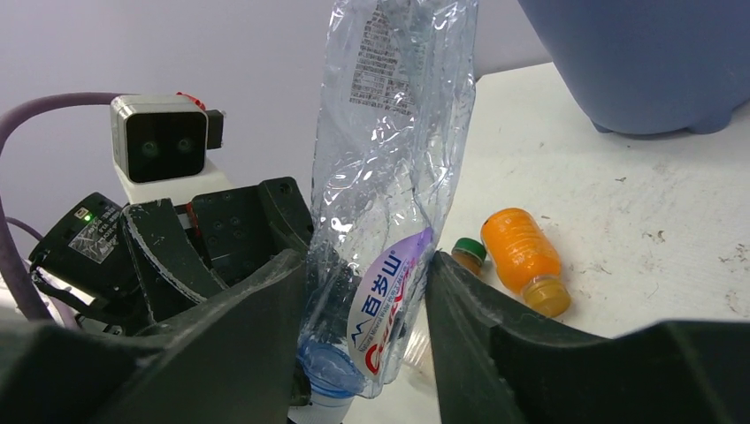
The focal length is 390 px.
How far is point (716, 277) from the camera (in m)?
0.311
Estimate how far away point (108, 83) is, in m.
0.595
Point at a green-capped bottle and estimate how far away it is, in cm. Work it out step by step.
Position in the image: (469, 252)
Opposite edges: (456, 243), (484, 263)
Size in the image = sqrt((484 - 456)^2 + (263 - 243)^2) = 34 px
True size ≈ 4.1 cm
Depth = focal length * true size / size in the image = 390 * 4.1 / 34 = 47.0 cm
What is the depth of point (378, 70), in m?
0.136
